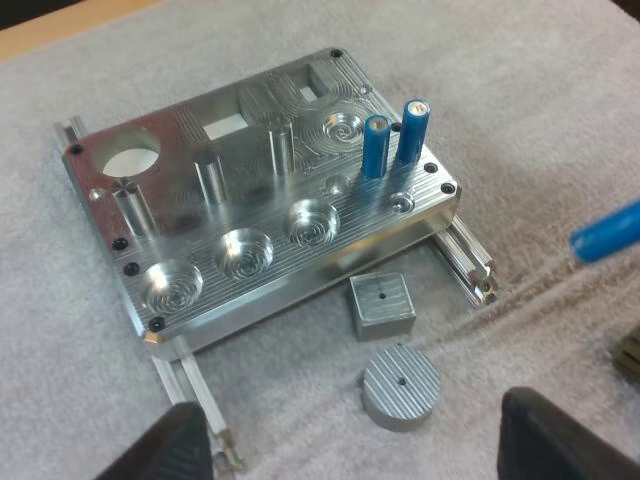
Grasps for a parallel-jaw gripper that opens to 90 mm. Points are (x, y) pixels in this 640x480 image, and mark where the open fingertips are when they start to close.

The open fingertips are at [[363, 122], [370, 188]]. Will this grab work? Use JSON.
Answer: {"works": true}

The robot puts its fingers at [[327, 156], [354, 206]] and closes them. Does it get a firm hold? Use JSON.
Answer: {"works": false, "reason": "misses"}

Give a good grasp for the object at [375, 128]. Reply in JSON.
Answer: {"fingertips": [[361, 131], [387, 178]]}

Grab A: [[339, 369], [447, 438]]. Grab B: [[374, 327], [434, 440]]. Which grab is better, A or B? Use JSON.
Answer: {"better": "A", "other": "blocked"}

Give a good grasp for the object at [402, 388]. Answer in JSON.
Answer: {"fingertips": [[349, 375], [449, 412]]}

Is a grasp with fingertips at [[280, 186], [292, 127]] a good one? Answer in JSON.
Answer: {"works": true}

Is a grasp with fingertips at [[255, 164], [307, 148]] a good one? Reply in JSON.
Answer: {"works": true}

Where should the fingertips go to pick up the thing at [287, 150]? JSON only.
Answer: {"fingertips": [[255, 157], [308, 154]]}

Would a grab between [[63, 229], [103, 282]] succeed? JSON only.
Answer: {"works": false, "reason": "misses"}

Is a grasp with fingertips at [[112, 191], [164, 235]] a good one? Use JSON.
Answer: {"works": true}

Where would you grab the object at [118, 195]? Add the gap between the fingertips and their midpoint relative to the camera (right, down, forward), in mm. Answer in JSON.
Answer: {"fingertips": [[108, 225], [164, 203]], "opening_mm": 38, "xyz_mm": [-130, -24, 407]}

